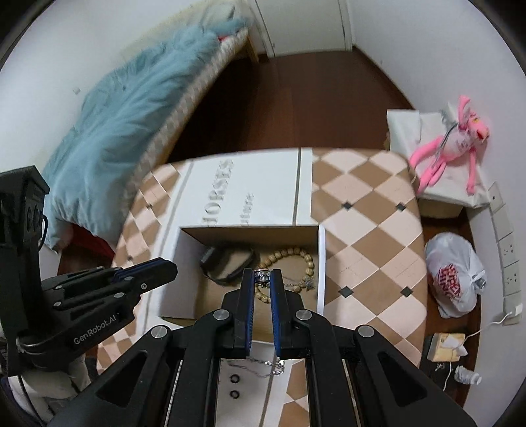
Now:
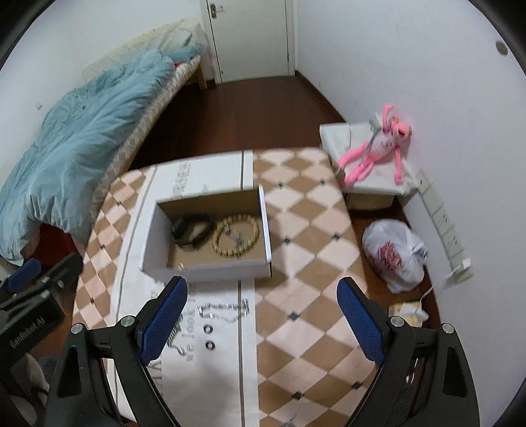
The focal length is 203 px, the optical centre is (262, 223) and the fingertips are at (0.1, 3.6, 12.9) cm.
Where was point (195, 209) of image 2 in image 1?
[232, 236]
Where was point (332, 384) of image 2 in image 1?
out of view
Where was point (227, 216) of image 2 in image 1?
[274, 251]
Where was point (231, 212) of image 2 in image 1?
[280, 244]
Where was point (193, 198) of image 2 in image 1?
[229, 227]
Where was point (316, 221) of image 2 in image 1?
[386, 266]
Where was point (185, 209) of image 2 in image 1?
[219, 236]
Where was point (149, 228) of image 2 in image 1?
[172, 256]
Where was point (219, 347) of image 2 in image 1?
[244, 398]
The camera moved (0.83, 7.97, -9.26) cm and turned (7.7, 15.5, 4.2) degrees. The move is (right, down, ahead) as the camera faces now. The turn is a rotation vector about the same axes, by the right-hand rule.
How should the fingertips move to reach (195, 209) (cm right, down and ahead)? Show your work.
In image 1: (232, 236)
Lens distortion: small
Without the rotation = (232, 236) rotated by (-7.7, -15.5, -4.2) degrees = (173, 271)
Shift in y = 271 - 209 = 62 px
Pixels from centre = 271 - 223 = 48 px
Depth = (focal length * move down - pixels from centre * move ahead) / shift = (203 * 7.97 - 48 * (-9.26)) / 62 = (1617.91 - (-444.48)) / 62 = 2062.39 / 62 = 33.3 cm
Right of the camera ~ -11.3 cm
Down from the camera ~ -2.4 cm
Offset = (right, down, depth) - fingertips = (-11.3, -2.4, 33.3) - (0.1, 3.6, 12.9) = (-11.4, -6.0, 20.4) cm
Between the fingers? no
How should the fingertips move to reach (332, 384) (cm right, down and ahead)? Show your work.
In image 1: out of view, so can't triangulate
Depth ~ 19.9 cm
Right of the camera ~ 9.6 cm
Down from the camera ~ 21.9 cm
Offset = (right, down, depth) - fingertips = (9.6, 21.9, 19.9) - (0.1, 3.6, 12.9) = (9.5, 18.3, 7.0) cm
Between the fingers? no
